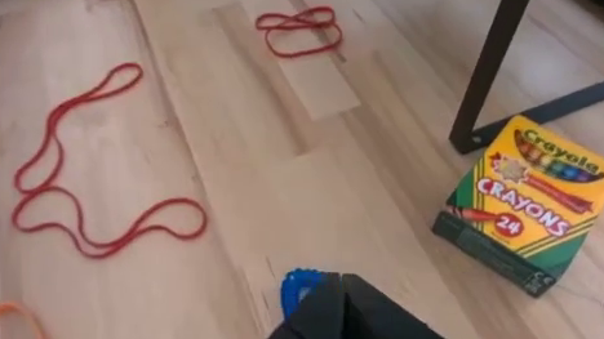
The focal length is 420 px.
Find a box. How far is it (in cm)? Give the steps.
Position in the image: (527, 201)
Edge pixels: (475, 166), (585, 236)
Size in pixels = sqrt((585 - 475)^2 + (236 - 166)^2) = 130 px
Real size ≈ 7.1 cm
Distance from the camera = focal length * real size / size in pixels = 420 * 7.1 / 130 = 22.9 cm
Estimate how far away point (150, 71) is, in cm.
35.3
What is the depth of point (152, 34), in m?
0.380
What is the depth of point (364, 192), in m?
0.281
